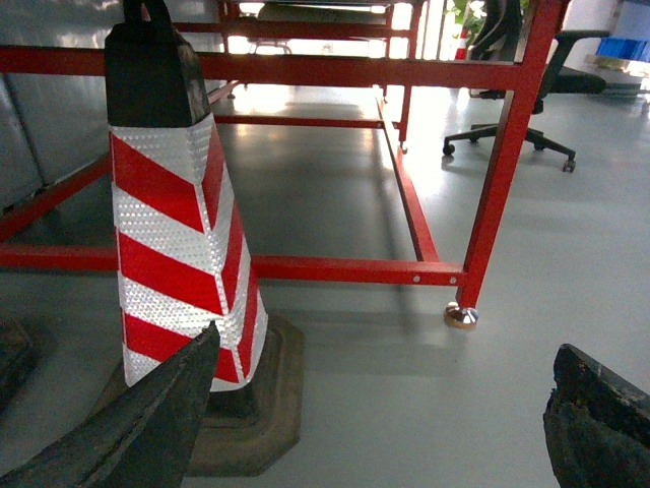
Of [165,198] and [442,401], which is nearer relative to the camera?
[165,198]

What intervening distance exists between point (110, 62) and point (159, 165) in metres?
0.12

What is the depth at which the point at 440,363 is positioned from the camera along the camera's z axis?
85.6 cm

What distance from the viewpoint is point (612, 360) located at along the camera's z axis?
34.30 inches

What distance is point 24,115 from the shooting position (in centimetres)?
125.7

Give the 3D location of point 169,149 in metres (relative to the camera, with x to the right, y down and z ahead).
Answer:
(-0.199, -0.127, 0.496)

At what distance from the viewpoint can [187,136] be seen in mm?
493

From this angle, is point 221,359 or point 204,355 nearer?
point 204,355

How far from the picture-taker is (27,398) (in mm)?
739

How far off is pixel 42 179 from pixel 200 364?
1.58 m

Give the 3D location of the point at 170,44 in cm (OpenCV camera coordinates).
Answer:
(-18.4, -23.8, 46.0)

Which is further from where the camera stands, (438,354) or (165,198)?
(438,354)

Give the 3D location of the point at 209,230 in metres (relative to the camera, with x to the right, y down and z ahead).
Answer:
(-0.163, -0.031, 0.544)

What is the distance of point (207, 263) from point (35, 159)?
112.7cm

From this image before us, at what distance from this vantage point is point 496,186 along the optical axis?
0.78m

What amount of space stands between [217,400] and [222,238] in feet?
0.90

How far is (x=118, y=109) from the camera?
0.48m

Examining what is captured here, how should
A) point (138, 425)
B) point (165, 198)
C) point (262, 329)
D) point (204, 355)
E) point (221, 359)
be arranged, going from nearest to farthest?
point (138, 425)
point (204, 355)
point (165, 198)
point (221, 359)
point (262, 329)

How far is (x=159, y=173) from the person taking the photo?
506 millimetres

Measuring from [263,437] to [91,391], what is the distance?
0.35 metres

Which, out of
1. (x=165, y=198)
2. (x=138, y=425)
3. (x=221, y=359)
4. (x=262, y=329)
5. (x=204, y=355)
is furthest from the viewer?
(x=262, y=329)

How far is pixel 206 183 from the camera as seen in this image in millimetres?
534

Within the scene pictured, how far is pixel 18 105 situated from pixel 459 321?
1418 millimetres
